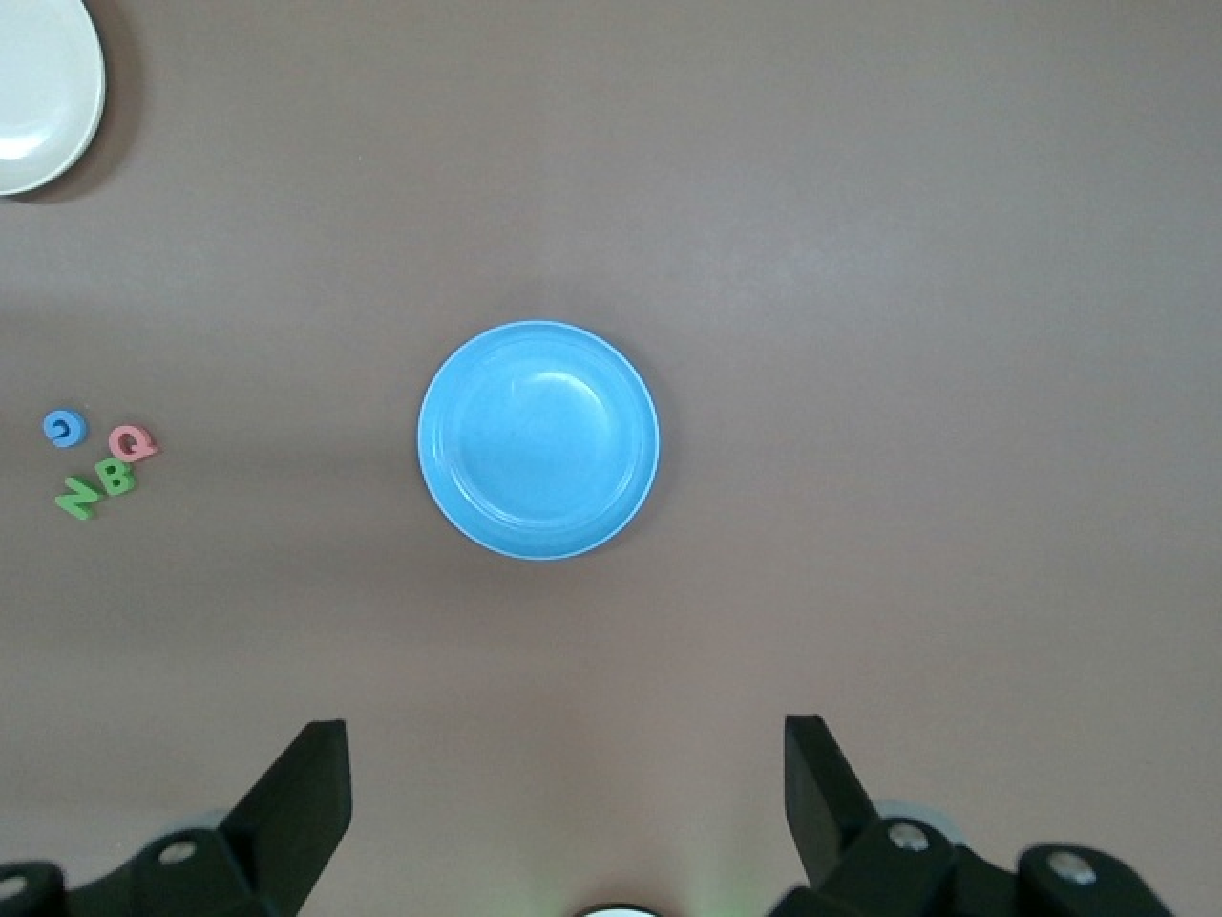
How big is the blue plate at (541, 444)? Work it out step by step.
Real size ≈ 19.7 cm
Edge pixels: (419, 440), (659, 440)
Size in the image = 659 - 419 = 240 px
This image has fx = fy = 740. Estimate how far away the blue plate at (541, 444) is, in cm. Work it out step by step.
Depth = focal length · real size / size in the image = 740 · 19.7 / 240 = 60.7 cm
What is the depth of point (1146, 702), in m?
0.648
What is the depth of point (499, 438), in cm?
62.3
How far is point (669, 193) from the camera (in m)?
0.592
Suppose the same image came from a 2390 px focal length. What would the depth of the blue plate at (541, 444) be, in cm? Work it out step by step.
Depth = focal length · real size / size in the image = 2390 · 19.7 / 240 = 196.2 cm
